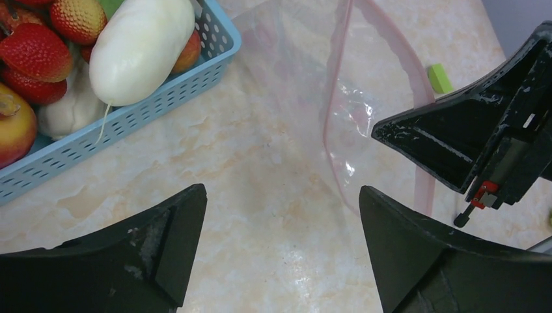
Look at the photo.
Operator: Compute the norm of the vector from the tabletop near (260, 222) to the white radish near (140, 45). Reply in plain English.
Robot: From the tabletop near (260, 222) to the white radish near (140, 45) it is 222 millimetres.
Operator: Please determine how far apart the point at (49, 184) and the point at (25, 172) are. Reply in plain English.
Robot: The vector from the point at (49, 184) to the point at (25, 172) has a length of 62 millimetres.
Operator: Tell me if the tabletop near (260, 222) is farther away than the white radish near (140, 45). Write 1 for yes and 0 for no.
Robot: 1
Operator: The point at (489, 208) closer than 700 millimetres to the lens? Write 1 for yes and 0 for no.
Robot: 1
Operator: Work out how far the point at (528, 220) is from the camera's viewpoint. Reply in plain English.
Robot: The camera's distance to the point at (528, 220) comes out to 493 millimetres.
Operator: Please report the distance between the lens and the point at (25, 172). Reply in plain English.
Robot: From where the picture was taken, the point at (25, 172) is about 224 millimetres away.
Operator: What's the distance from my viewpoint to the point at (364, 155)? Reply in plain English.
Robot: Judging by eye, the point at (364, 155) is 411 millimetres from the camera.
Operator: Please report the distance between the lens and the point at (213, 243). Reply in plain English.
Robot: Along the camera's viewing axis, the point at (213, 243) is 316 millimetres out.
